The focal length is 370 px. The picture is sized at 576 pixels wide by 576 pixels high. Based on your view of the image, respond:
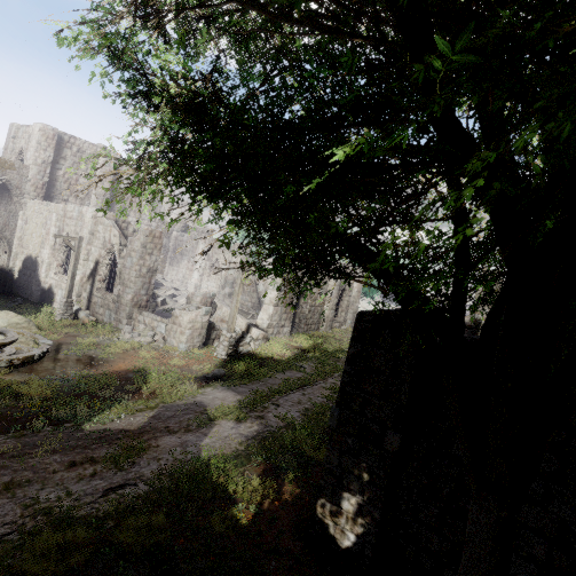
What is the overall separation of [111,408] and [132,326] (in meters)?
8.79

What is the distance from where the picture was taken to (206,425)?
11.1 meters

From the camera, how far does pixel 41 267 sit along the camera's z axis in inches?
1015

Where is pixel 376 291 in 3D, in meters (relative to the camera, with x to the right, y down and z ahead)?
(9.03, 0.28, 37.71)

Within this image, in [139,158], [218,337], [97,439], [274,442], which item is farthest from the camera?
[218,337]

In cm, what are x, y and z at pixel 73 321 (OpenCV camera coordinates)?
(-1143, 172, 1985)

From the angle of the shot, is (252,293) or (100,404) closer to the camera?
(100,404)

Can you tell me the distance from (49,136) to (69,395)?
2580 cm

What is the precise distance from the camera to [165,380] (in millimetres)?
12962

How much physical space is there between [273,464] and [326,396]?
555 centimetres

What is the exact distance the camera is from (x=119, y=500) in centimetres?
760

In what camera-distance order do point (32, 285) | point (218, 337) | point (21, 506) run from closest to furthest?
point (21, 506) → point (218, 337) → point (32, 285)

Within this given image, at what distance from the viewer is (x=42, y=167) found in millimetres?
28445

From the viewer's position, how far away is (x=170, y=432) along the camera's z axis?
10401 mm

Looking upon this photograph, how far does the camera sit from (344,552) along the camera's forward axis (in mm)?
7191

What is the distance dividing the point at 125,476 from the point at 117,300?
1433 centimetres

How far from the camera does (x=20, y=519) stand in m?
6.72

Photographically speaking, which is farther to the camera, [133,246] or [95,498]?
[133,246]

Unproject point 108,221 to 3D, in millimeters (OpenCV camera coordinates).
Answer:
(-11050, -4113, 22383)

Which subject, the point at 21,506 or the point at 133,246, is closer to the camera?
the point at 21,506

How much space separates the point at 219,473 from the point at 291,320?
1756cm

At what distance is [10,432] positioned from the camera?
30.2 ft

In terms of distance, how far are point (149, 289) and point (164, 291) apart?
964 cm
